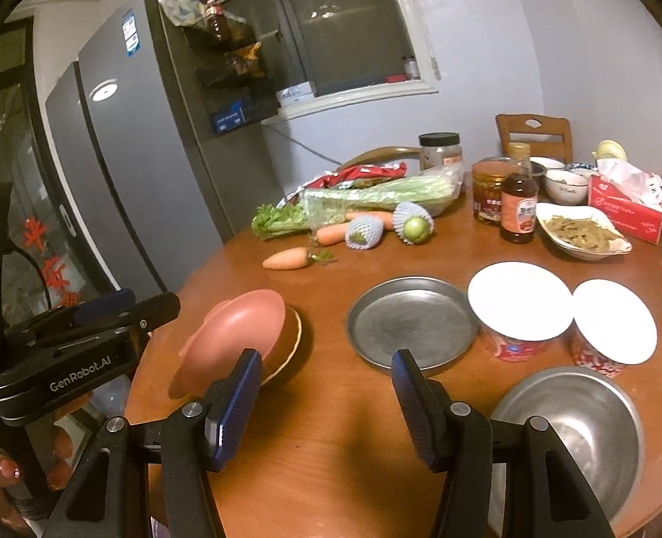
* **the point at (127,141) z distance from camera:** 30.3 in.
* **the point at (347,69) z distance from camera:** 45.8 in.
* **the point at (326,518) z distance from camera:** 5.7 in.
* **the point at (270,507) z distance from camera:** 6.2 in.
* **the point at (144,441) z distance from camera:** 2.3 in.
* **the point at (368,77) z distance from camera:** 46.1 in.
